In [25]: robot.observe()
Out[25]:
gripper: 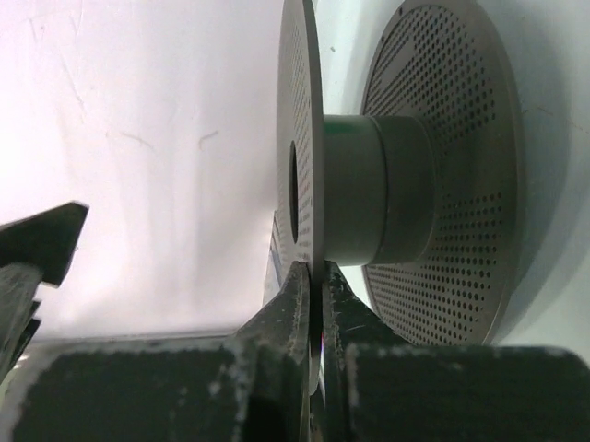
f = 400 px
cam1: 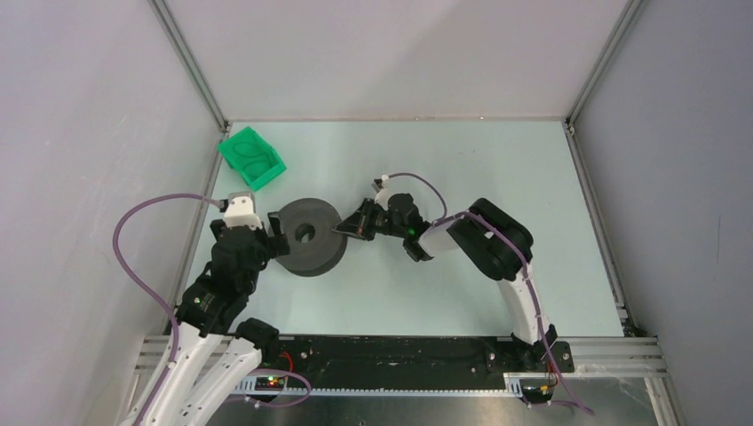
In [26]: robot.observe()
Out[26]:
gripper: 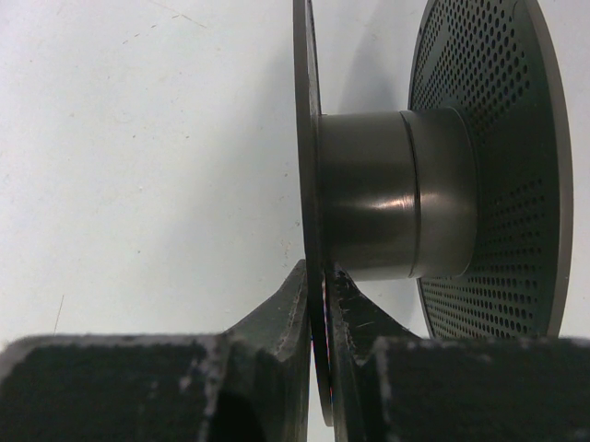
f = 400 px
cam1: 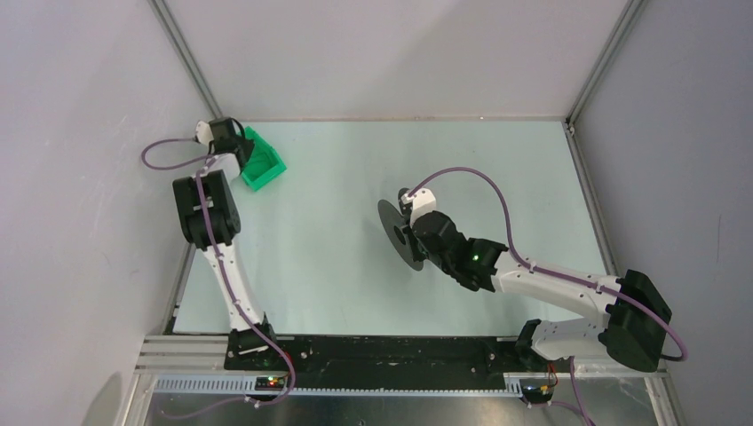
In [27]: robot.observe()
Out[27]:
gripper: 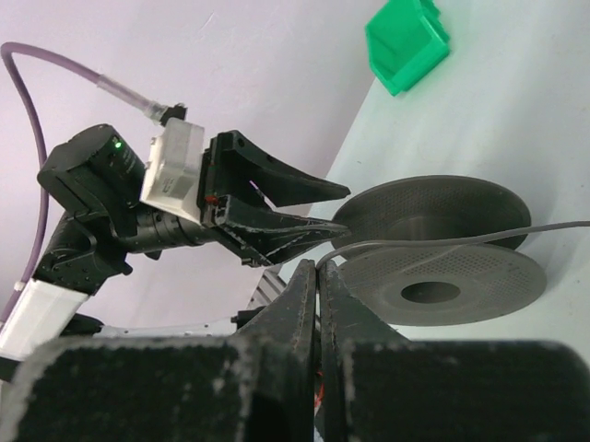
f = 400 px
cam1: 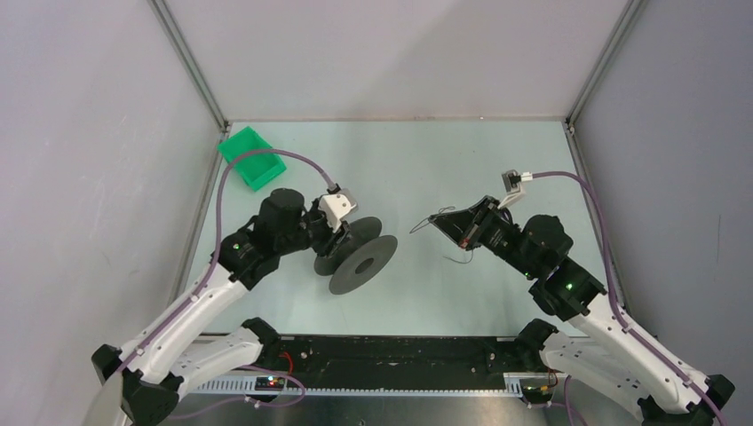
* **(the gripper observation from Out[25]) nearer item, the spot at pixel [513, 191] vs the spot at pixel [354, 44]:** spot at pixel [513, 191]
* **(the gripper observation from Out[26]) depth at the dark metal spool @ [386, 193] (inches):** 6.5
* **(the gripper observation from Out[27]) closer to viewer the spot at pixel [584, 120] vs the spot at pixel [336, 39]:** spot at pixel [584, 120]
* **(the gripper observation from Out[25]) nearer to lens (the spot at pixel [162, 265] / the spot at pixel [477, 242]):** spot at pixel [477, 242]
